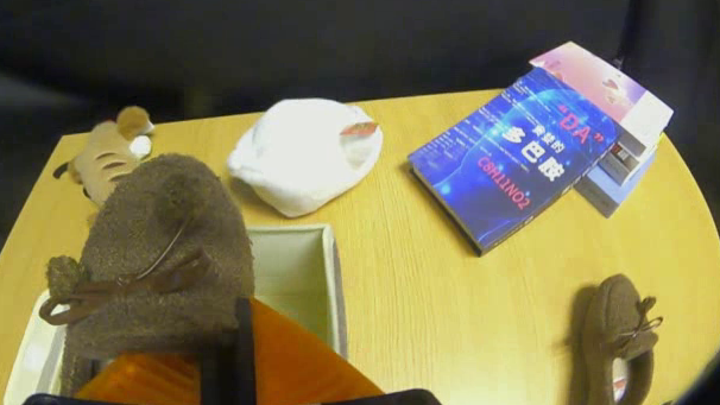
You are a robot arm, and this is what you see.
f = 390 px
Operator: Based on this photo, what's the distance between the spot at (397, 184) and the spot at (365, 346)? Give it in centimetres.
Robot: 24.3 cm.
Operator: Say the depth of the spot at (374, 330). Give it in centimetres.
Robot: 39.7 cm.
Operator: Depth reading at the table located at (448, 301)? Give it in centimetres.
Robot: 42.0 cm.
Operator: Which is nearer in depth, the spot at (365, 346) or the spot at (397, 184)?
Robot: The spot at (365, 346).
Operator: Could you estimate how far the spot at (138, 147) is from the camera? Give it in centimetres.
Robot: 50.9 cm.
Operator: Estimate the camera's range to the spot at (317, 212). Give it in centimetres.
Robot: 49.1 cm.
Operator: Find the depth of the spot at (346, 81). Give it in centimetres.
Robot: 65.4 cm.
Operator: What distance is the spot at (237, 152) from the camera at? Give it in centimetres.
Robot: 42.9 cm.
